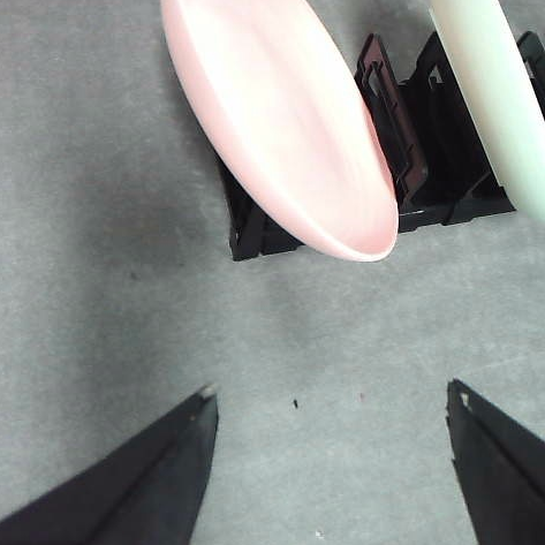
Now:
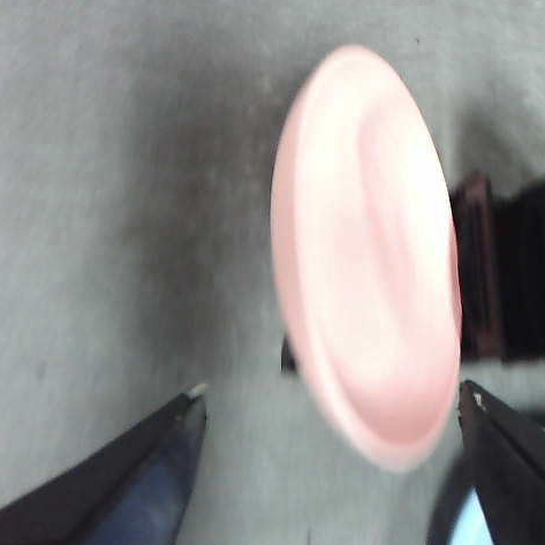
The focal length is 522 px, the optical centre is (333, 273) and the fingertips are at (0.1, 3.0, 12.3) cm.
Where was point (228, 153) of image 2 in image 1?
[139, 80]
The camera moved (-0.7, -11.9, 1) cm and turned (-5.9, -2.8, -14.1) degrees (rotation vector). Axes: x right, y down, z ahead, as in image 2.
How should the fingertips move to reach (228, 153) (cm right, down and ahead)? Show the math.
In image 1: (139, 80)
Lens distortion: small
Without the rotation = (139, 80) rotated by (5.9, 2.8, 14.1) degrees = (220, -20)
Disparity in y = -20 − 153 = -173 px
Pixels from centre = -20 − 273 = -293 px
Depth = (focal length × move down − pixels from centre × move ahead) ÷ disparity = (522 × (-11.9) − (-293) × 1) ÷ (-173) = (-6211.8 − (-293)) ÷ (-173) = -5918.8 ÷ (-173) = 34.2 cm
Right of the camera = (x − centre x) × depth ÷ focal length = (228 − 333) × 34.2 ÷ 522 = -6.9 cm
Down from the camera = (y − centre y) × depth ÷ focal length = (153 − 273) × 34.2 ÷ 522 = -7.9 cm
From the fingertips = (right, down, depth) − fingertips = (-6.9, -7.9, 34.2) − (0.1, 3.0, 12.3) = (-7.0, -10.9, 21.9) cm
If I closed now, would that point be between the fingertips? no
